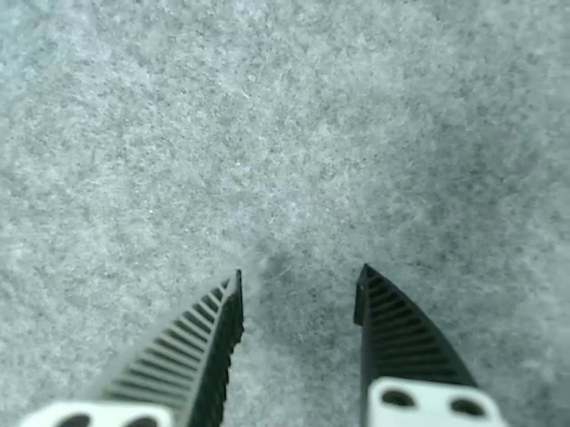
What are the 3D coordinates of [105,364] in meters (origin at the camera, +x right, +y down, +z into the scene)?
(-0.066, 0.055, 0.149)

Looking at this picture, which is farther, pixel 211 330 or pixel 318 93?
pixel 318 93

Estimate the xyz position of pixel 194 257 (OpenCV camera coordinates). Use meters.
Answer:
(-0.031, 0.015, 0.141)

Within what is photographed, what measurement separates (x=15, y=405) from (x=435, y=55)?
0.198 m

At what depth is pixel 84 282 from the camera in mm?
143

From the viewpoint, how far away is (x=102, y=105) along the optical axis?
0.453 ft

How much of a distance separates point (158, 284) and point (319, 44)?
99mm

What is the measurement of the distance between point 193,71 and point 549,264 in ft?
0.457

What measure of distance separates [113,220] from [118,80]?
0.048m

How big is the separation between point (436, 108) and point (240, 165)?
2.75 inches

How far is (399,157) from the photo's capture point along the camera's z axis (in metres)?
0.137

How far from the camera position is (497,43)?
13.7 cm

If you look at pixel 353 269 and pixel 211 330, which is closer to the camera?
pixel 211 330

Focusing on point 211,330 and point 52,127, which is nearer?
point 211,330

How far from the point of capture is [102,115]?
0.454ft

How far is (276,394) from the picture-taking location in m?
0.143

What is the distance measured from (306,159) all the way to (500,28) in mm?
79

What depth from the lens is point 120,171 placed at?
140 mm

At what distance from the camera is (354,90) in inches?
5.34

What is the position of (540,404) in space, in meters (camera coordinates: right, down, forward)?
(0.090, 0.066, 0.141)

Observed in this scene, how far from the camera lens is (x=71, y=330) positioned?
144 millimetres
